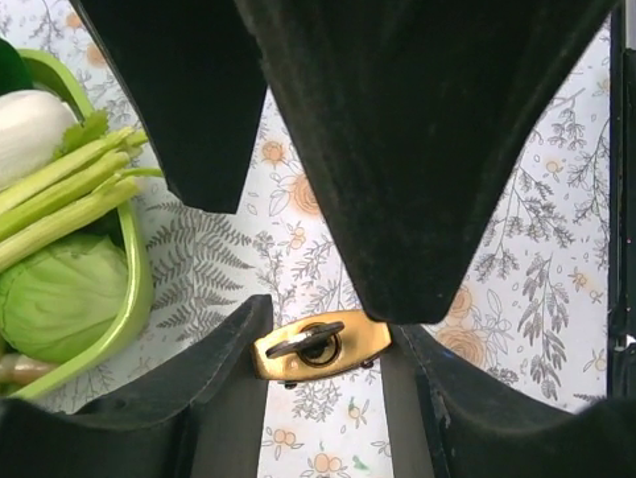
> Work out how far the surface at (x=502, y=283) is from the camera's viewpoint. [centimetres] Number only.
39.6
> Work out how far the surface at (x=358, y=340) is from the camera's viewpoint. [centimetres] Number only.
10.7
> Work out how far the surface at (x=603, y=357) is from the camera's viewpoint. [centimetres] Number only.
37.0
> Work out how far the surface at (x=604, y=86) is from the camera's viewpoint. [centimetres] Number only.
43.5
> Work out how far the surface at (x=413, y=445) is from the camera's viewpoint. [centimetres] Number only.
8.4
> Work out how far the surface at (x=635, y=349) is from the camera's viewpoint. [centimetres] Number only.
37.1
